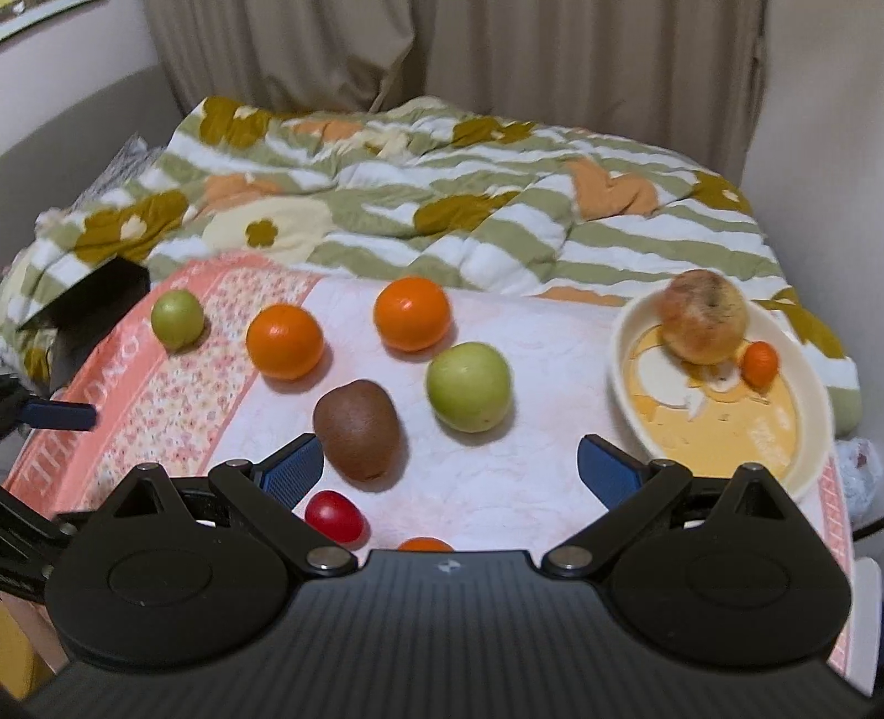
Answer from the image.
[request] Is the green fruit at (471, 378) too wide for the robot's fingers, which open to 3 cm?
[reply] yes
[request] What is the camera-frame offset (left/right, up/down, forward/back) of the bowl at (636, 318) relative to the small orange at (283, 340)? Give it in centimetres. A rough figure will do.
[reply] 26 cm to the right / 2 cm up / 2 cm forward
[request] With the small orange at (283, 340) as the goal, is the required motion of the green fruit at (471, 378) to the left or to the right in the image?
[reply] left
